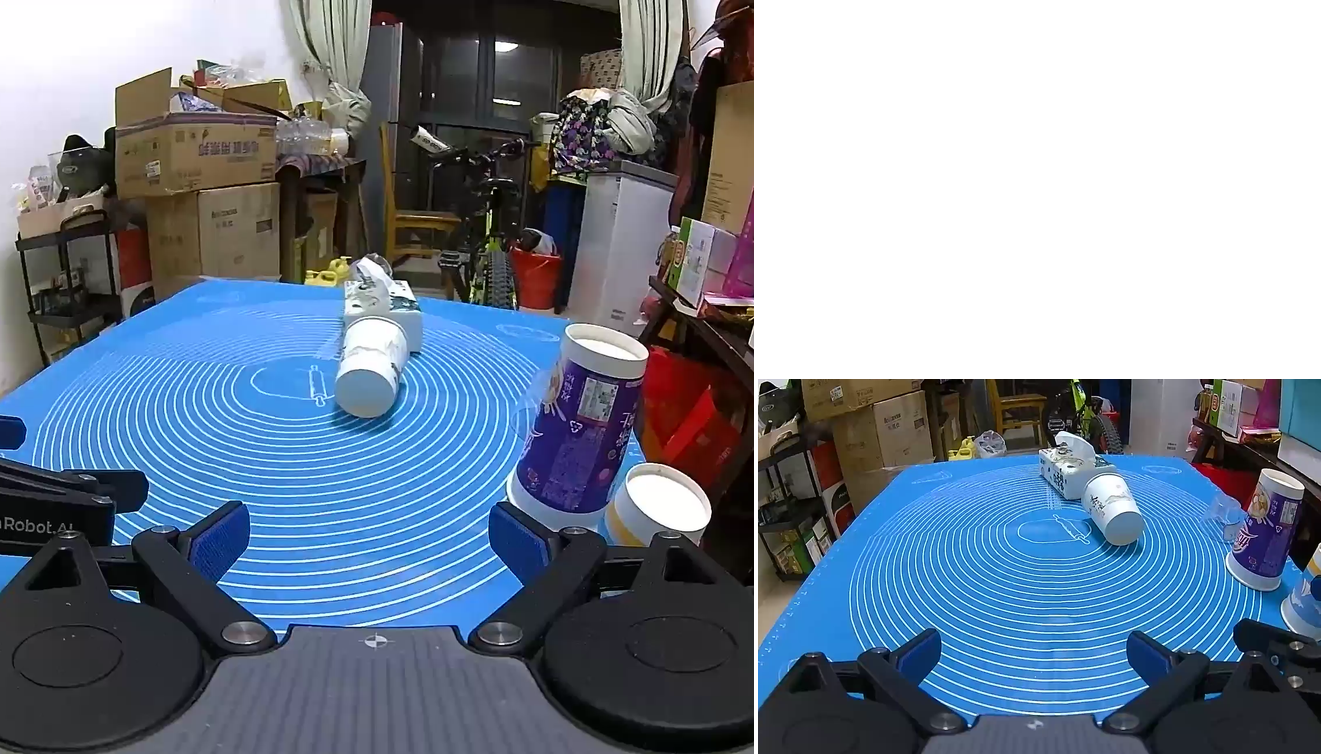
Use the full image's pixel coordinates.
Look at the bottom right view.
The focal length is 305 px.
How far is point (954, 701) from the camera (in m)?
0.206
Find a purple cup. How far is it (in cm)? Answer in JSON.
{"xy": [1267, 530], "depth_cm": 25.1}
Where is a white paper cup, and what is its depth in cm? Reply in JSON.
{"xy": [1112, 510], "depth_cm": 33.7}
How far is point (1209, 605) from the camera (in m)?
0.270
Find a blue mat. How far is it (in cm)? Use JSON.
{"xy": [994, 588], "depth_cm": 31.1}
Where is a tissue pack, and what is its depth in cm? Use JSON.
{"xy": [1071, 469], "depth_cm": 44.5}
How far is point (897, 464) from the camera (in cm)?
105.8
